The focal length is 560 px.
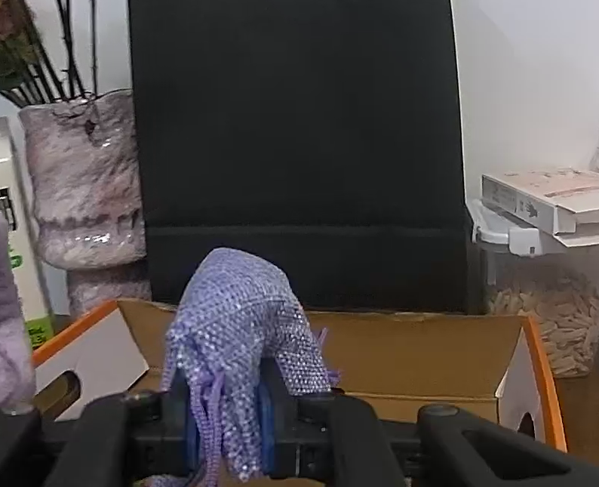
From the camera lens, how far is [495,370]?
0.378 meters

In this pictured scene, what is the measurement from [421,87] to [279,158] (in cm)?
11.6

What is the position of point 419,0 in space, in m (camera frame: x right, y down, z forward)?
(0.083, -0.158, 0.339)

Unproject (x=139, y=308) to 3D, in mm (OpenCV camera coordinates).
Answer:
(-130, 53, 444)

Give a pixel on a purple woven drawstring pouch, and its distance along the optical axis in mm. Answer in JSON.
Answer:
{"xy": [238, 328], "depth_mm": 129}

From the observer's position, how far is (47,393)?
35.2 centimetres

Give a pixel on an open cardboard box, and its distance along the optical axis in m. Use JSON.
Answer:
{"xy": [415, 359], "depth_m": 0.392}

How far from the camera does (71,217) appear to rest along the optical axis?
1.444 feet

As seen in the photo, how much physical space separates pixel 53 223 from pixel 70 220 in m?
0.020

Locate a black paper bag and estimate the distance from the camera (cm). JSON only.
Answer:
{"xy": [302, 132], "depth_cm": 39.6}

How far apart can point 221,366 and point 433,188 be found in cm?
28.3

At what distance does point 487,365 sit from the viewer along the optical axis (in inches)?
14.90

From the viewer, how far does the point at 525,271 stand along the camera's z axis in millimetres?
388

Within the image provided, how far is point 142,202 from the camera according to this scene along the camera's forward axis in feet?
1.511

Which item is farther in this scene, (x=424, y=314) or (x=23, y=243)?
(x=23, y=243)

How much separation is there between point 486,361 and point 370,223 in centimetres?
12.9

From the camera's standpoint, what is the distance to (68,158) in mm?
427

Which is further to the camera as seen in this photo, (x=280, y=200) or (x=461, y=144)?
(x=280, y=200)

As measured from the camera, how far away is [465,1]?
17.34 inches

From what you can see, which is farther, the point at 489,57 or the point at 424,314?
the point at 489,57
